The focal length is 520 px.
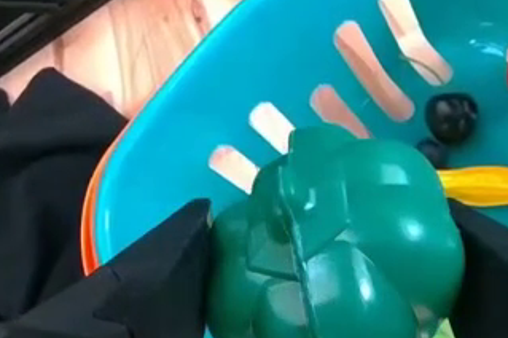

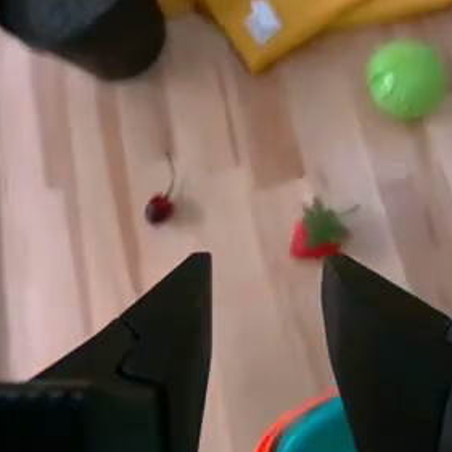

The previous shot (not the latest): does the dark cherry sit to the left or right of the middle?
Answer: right
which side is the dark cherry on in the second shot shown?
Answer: left
